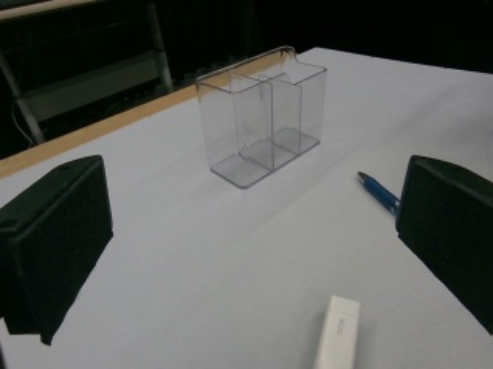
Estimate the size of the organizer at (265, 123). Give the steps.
Physical size ≈ 12.9 cm
Edges: (205, 139), (324, 94)
Size in the image = √((324 - 205)² + (139 - 94)²) = 127 px
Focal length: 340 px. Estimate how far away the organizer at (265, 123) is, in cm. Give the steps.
Depth = focal length × physical size / size in the image = 340 × 12.9 / 127 = 34.5 cm
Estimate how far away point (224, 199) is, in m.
0.33
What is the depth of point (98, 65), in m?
2.12
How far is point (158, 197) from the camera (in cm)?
34.7
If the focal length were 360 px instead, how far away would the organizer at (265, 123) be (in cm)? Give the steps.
Depth = focal length × physical size / size in the image = 360 × 12.9 / 127 = 36.6 cm
